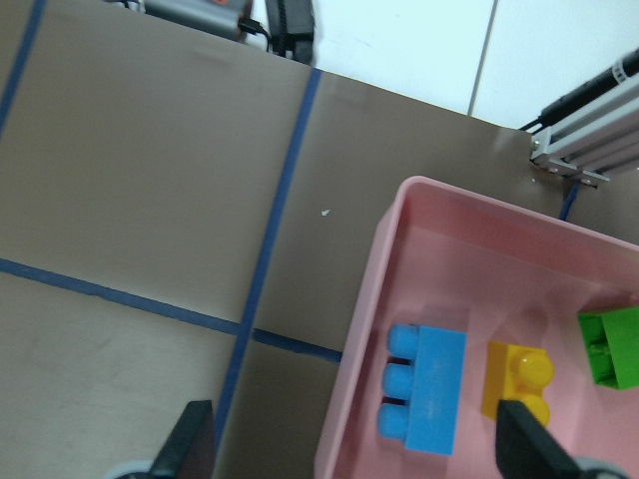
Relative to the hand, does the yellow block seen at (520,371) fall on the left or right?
right

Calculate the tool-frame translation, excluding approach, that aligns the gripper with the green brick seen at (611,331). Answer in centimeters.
22.2 centimeters to the right, then 4.1 centimeters down

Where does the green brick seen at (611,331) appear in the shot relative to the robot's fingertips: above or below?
above

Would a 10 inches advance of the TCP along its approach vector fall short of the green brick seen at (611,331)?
no

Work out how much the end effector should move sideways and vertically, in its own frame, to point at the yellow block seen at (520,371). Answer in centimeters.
13.5 centimeters to the right, then 6.1 centimeters down

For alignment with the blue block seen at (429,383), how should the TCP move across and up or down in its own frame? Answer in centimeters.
7.0 centimeters to the right, then 7.6 centimeters down

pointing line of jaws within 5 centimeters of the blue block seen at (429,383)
no

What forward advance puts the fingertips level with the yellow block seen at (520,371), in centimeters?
18.3 centimeters

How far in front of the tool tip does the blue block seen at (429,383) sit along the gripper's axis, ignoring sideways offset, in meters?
0.193 meters

